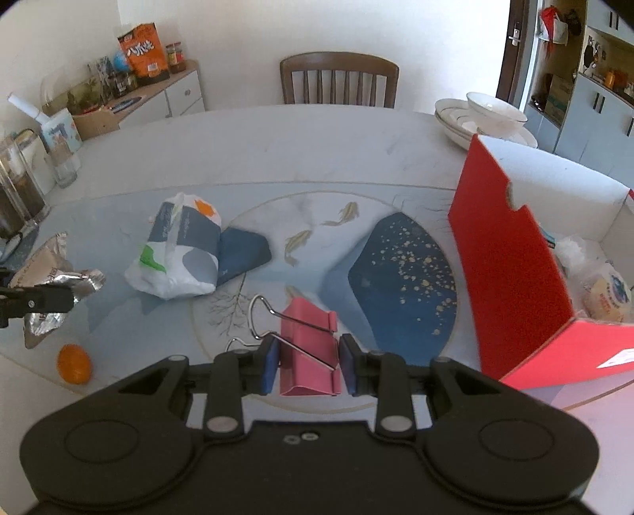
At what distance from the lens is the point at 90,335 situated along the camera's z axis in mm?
228

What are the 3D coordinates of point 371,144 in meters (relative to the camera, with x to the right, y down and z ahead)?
(0.096, -0.199, 0.429)

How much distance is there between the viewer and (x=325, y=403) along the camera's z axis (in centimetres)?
19.4

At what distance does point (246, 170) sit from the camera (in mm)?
387

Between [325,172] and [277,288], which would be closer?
[277,288]

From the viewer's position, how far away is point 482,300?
0.216 metres

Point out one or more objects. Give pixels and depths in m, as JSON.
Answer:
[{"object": "pink binder clip", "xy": [309, 352], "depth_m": 0.135}]

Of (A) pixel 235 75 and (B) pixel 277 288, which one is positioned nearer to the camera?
(B) pixel 277 288

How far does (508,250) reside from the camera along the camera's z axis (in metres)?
0.179

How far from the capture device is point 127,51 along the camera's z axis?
726 millimetres

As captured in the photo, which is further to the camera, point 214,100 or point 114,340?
point 214,100

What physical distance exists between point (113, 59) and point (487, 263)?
4.594 ft

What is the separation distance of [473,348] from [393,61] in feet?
3.840

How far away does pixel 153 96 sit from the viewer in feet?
2.389

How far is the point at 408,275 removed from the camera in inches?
10.36

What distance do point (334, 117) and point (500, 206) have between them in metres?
0.400

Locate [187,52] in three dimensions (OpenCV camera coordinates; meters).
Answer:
(-0.524, -0.926, 0.917)

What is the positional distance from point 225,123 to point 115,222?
301 mm
